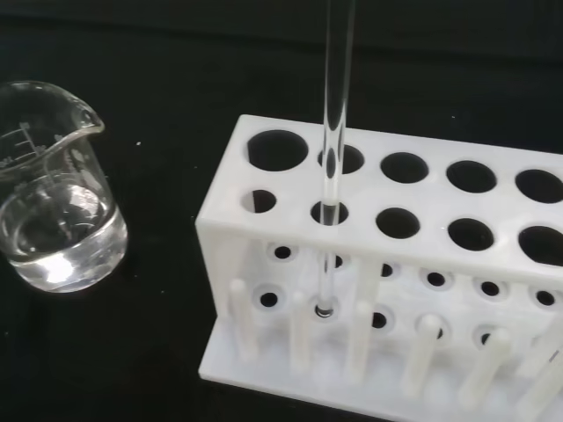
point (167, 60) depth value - 44.5 cm.
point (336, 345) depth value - 27.3 cm.
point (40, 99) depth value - 27.6 cm.
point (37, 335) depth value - 28.8 cm.
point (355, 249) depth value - 21.2 cm.
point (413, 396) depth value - 25.4 cm.
